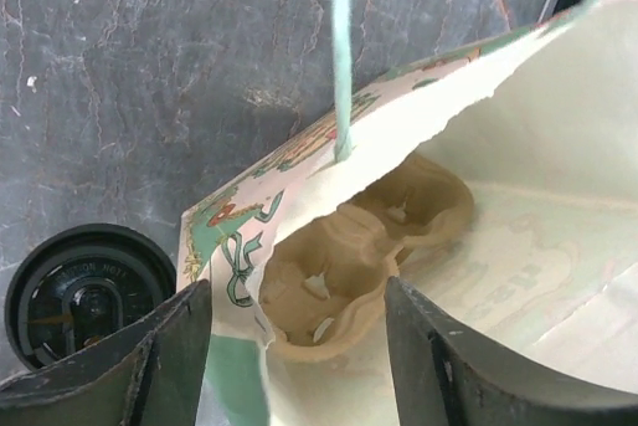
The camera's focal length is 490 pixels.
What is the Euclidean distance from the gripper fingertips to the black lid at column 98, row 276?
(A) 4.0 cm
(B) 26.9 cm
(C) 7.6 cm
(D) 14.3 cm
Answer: D
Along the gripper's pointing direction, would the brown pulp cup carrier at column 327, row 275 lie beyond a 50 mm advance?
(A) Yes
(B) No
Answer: A
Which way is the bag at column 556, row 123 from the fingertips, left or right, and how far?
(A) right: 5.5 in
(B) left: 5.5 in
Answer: A
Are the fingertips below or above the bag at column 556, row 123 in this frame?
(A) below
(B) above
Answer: A
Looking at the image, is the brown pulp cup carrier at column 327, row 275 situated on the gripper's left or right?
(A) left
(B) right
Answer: B
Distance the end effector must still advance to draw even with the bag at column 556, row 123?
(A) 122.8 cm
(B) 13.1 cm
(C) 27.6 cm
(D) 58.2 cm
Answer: B
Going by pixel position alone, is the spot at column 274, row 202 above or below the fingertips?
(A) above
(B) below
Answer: A
